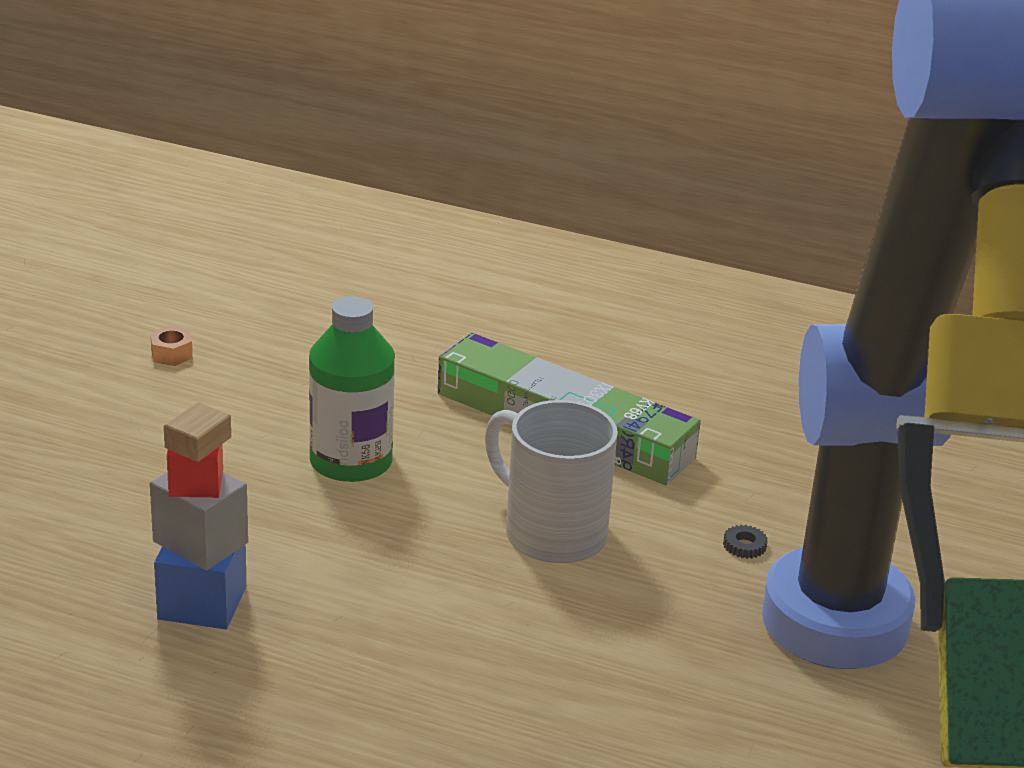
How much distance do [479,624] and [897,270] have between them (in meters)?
0.395

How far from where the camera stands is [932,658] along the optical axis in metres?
1.359

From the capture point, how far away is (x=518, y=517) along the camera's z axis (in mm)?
1424

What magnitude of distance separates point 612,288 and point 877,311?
0.594 m

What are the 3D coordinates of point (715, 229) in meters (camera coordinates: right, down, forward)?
(0.207, -0.157, 2.026)

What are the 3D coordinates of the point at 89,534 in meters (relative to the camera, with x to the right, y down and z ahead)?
(-0.303, 0.108, 1.429)

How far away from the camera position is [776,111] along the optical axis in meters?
1.938

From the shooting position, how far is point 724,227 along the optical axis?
6.630ft

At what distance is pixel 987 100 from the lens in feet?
3.400

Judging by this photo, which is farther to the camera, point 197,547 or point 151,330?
point 151,330

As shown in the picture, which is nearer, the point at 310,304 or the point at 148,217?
the point at 310,304

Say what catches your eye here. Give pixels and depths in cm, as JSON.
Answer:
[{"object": "gear", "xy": [745, 548], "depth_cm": 144.1}]

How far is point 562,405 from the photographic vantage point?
1.441m

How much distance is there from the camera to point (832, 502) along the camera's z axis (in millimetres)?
1302

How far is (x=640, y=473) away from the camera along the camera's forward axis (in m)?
1.525

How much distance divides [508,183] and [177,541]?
852mm

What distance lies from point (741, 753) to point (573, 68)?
3.002 ft
